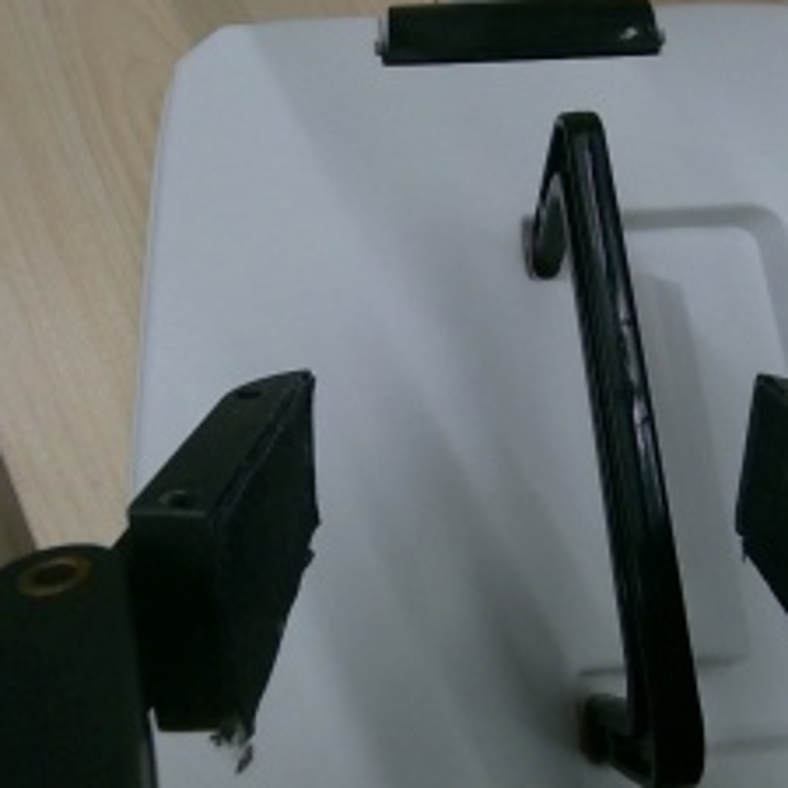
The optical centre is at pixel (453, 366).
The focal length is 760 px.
> position of the white lid wrt camera, x right, y down, z forward, units m?
(-0.009, -0.035, 0.171)
> where is the black latch relative to the camera? answer as x, y, z in m, using x right, y down, z forward.
(0.016, -0.083, 0.188)
> Using a camera-centered coordinate system with x right, y down, z forward, where is the black handle, in m?
(0.023, 0.010, 0.110)
